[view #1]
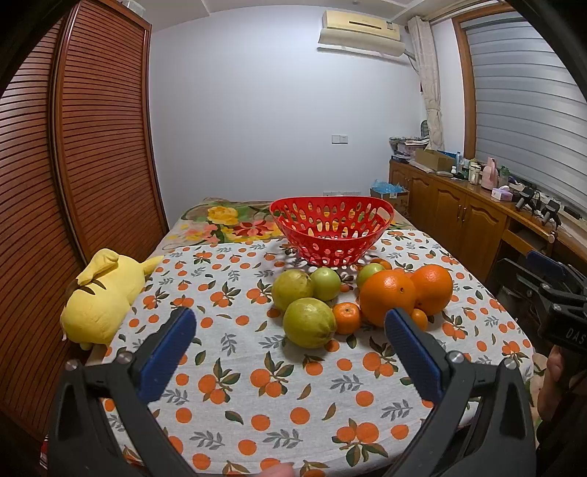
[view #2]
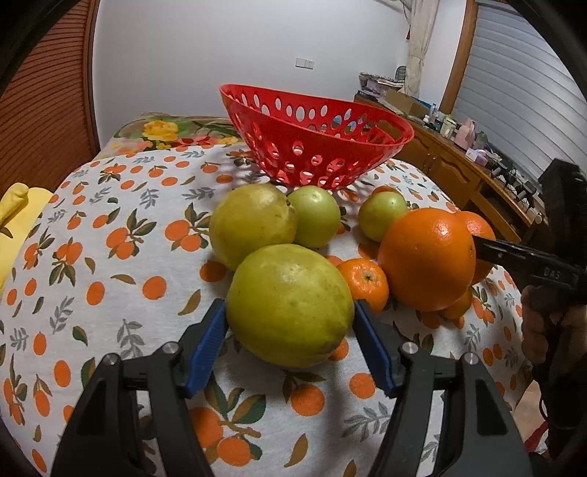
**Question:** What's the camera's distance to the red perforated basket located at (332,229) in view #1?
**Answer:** 54 cm

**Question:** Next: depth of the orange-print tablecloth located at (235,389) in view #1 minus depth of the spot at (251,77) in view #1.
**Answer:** -149 cm

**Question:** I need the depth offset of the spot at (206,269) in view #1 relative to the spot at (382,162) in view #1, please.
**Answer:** -178 cm

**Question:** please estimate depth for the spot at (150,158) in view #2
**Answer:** 27 cm

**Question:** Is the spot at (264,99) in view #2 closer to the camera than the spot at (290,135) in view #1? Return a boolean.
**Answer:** true

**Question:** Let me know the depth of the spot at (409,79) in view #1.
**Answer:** 174 cm

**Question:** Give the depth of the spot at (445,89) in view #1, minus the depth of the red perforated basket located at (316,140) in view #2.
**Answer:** 123 cm

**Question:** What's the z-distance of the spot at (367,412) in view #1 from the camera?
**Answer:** 18 cm

